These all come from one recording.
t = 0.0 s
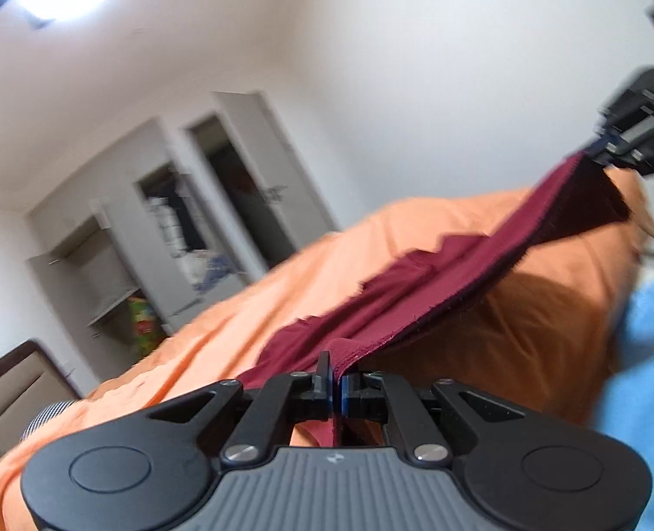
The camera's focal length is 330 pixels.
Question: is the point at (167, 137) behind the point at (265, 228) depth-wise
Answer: no

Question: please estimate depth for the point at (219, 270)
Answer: 3.05 metres

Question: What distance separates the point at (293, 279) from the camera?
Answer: 0.91 metres

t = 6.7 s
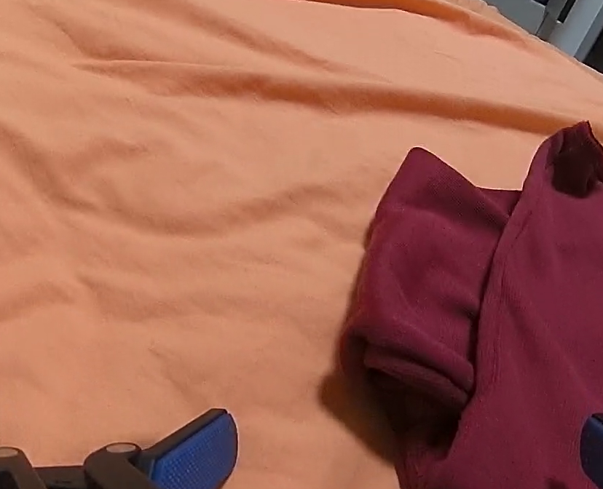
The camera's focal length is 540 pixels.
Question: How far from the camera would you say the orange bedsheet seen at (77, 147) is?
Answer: 0.23 metres

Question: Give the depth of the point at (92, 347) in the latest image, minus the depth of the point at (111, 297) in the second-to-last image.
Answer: -2.90 metres

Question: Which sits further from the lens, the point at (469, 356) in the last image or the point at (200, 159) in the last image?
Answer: the point at (200, 159) in the last image

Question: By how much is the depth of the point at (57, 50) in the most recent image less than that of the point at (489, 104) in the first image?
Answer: 1.21 metres

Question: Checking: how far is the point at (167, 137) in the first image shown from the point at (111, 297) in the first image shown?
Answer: 1.84 metres

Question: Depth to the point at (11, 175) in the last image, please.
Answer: 0.21 metres

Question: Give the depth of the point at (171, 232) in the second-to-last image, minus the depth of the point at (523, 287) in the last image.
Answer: 2.74 metres

